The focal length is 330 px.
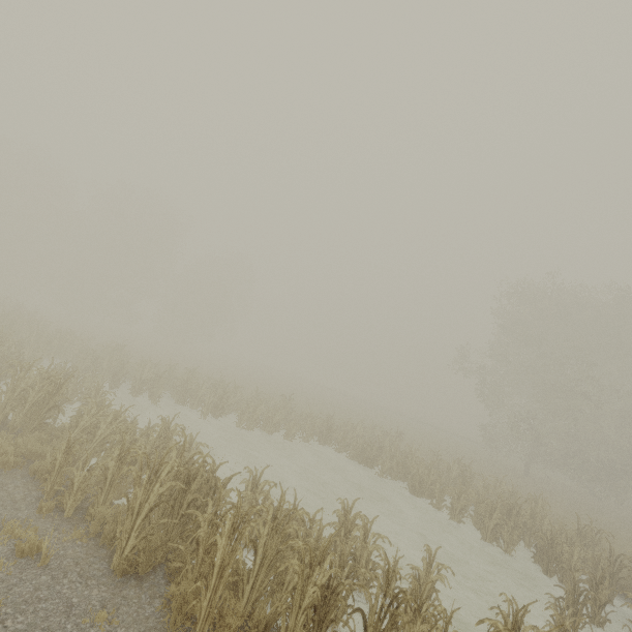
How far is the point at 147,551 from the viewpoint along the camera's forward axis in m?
5.49

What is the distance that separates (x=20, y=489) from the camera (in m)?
6.59

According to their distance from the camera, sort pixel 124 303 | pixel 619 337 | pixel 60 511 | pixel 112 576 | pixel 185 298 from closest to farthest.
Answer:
pixel 112 576 → pixel 60 511 → pixel 619 337 → pixel 124 303 → pixel 185 298

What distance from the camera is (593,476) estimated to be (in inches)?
941

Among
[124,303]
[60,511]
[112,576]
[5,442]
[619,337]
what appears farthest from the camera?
[124,303]

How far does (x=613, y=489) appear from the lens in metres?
23.4

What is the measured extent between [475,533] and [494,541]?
1504 millimetres

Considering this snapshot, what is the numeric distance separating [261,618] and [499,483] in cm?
1638

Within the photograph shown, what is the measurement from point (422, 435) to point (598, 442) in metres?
14.3

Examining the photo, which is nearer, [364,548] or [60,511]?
[60,511]

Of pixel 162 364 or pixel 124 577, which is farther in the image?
pixel 162 364

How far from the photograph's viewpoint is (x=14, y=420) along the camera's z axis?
8.87 m

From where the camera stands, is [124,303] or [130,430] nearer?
[130,430]

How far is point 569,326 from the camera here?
1028 inches

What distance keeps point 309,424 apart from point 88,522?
1313 centimetres

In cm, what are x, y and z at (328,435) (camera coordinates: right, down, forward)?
(71, 693, 1910)

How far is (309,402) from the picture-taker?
31.2 metres

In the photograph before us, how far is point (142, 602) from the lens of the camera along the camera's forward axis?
194 inches

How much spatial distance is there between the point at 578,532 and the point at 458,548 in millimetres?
4731

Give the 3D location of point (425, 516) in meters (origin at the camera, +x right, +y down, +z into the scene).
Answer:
(4.68, 8.58, 14.14)

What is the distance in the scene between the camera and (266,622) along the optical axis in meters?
5.08
